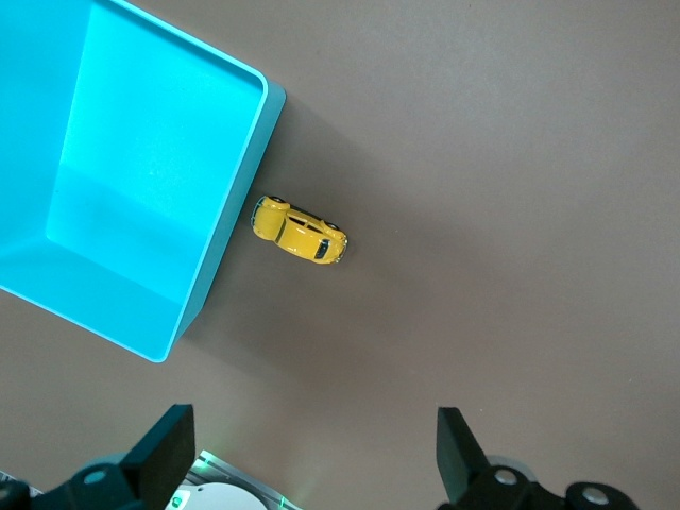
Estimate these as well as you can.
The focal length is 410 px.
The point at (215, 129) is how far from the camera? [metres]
about 0.456 metres
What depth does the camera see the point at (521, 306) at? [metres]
about 0.485 metres
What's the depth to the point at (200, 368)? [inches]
about 22.5 inches
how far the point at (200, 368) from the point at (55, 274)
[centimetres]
about 21.4 centimetres
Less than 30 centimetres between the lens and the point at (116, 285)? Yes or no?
no
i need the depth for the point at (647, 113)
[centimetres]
about 40.2 centimetres
